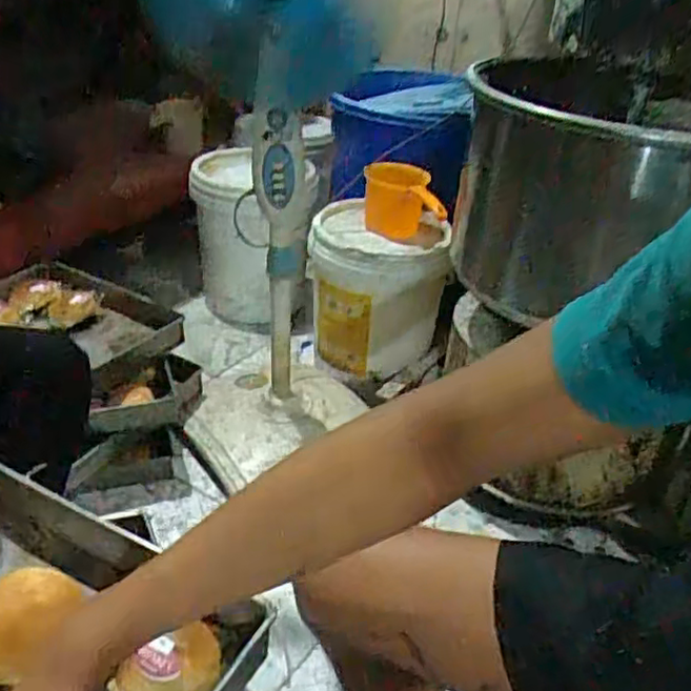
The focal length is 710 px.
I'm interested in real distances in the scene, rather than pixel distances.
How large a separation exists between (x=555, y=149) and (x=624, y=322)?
80.9 centimetres

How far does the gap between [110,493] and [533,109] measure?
1005 millimetres

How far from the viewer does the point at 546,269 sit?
3.802 ft

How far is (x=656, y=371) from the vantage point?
1.062ft

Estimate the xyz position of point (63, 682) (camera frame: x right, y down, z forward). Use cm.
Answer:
(-16.4, 19.6, 40.9)

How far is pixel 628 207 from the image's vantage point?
1.08 metres

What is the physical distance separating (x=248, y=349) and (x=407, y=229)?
1.810 ft

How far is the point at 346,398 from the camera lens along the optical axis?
5.317 ft

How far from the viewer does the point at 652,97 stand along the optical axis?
117.7cm

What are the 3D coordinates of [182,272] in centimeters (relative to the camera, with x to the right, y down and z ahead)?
(-49.2, -21.9, 215.8)

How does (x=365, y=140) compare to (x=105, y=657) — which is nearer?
(x=105, y=657)

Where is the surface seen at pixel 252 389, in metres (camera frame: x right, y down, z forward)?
(-0.207, 0.099, 1.596)

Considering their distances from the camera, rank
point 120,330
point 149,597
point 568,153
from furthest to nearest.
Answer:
point 120,330 → point 568,153 → point 149,597

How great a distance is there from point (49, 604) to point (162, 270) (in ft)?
5.41

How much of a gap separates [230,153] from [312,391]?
821 millimetres

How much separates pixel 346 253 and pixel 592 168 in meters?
0.63

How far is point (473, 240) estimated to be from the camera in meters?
1.24

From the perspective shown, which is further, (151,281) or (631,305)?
(151,281)

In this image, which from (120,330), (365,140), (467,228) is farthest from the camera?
(365,140)

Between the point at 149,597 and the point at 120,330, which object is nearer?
the point at 149,597

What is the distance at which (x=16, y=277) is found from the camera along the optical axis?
155.5 centimetres

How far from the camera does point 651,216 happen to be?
3.547 feet

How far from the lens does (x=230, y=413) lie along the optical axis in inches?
59.80
